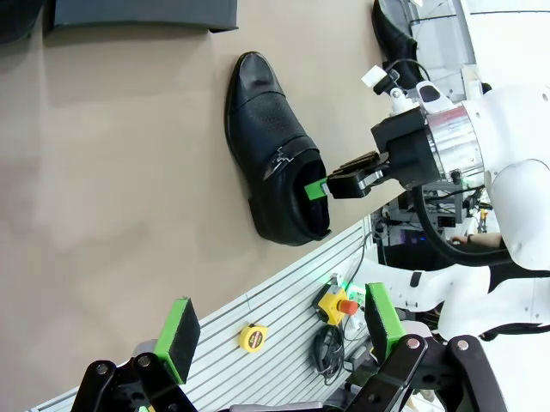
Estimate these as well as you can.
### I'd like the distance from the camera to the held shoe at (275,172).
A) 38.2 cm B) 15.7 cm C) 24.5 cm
A) 38.2 cm

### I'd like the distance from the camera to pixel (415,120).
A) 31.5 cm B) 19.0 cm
A) 31.5 cm

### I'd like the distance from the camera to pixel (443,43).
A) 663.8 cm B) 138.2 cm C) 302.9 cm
C) 302.9 cm

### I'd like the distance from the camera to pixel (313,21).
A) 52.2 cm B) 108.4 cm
A) 52.2 cm

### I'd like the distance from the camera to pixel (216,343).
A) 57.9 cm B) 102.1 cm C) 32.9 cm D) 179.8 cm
A) 57.9 cm

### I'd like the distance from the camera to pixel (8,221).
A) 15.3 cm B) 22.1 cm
B) 22.1 cm

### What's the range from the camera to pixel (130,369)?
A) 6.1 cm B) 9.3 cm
B) 9.3 cm

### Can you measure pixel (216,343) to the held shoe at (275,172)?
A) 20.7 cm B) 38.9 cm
B) 38.9 cm

